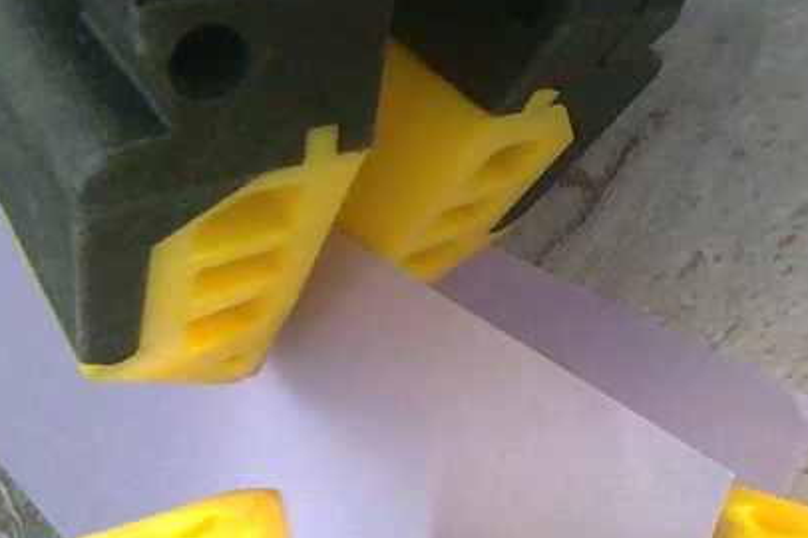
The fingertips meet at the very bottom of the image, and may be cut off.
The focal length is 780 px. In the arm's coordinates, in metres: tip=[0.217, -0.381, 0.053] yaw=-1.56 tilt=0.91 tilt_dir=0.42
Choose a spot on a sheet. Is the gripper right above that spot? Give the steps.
Sheet: pixel (478, 437)
Going straight down, the gripper lands at: (478, 530)
Offset right in the picture ≈ 0.003 m
Offset up in the picture ≈ 0.011 m
Picture right, in the arm's axes = (cos(yaw), sin(yaw)) = (cos(-1.56), sin(-1.56)) = (0.011, -1.000)
Picture up, in the arm's axes = (-sin(yaw), cos(yaw)) = (1.000, 0.011)
Move = offset right × picture right + offset up × picture up = 0.003 × (0.011, -1.000) + 0.011 × (1.000, 0.011) = (0.011, -0.003) m
Target = tip + move = (0.217, -0.381) + (0.011, -0.003) = (0.228, -0.384) m
Distance to move = √(0.011² + (-0.003)²) = 0.011 m
Lined up (within 0.02 m)? 0.011 < 0.02, so yes
